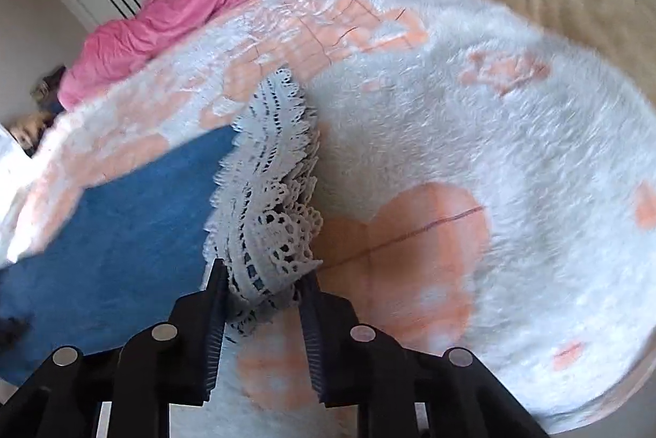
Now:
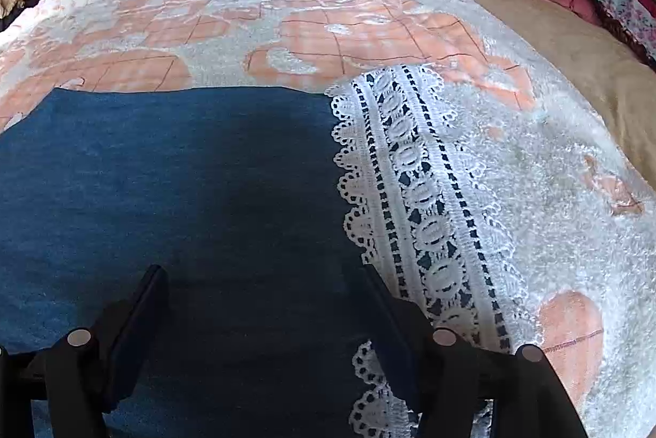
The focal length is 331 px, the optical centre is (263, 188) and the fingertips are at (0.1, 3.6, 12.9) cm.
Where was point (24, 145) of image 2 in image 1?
[76, 233]
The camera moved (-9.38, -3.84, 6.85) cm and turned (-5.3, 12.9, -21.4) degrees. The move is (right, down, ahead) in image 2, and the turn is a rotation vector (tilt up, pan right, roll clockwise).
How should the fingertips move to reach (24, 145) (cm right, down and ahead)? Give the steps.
Match in image 1: (76, 233)
Lens distortion: too large to triangulate
Depth by eye ~ 19.9 cm
Right of the camera ~ -17.9 cm
Down from the camera ~ -3.2 cm
Offset = (right, down, depth) - fingertips = (-17.9, -3.2, 19.9) - (0.1, 3.6, 12.9) = (-18.0, -6.8, 7.0) cm
Would the fingertips close on that exact spot? no
